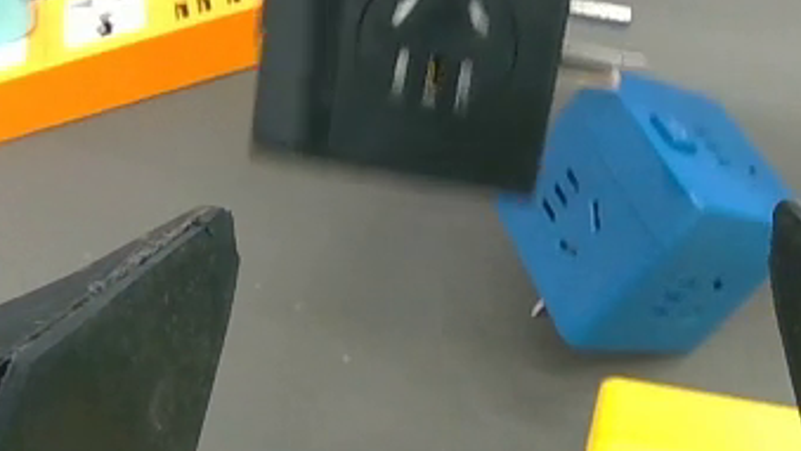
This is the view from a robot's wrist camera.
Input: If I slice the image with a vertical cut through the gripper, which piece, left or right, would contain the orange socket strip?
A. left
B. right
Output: A
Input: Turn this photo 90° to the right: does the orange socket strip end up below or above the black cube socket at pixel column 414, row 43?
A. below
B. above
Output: B
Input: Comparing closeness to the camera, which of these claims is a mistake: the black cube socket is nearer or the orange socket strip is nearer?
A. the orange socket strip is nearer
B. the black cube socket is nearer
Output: A
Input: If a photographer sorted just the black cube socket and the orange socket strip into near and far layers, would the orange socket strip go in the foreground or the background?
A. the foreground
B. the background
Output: B
